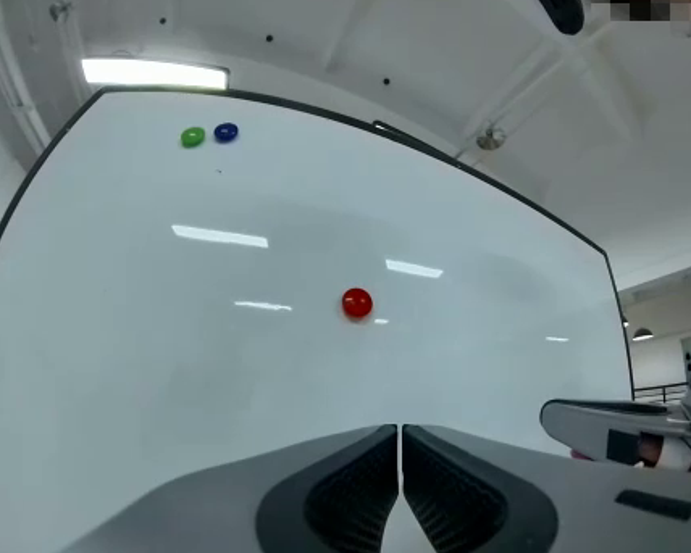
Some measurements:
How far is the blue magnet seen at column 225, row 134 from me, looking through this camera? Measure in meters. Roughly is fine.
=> 0.28 meters
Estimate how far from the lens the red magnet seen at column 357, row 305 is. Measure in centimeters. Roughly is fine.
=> 23 centimeters
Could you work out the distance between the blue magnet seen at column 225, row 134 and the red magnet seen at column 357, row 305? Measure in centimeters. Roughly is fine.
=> 26 centimeters
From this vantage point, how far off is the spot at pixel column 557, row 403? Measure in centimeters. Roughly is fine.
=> 11 centimeters
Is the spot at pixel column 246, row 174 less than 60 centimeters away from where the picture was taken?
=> yes
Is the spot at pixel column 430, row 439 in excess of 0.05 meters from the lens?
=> yes
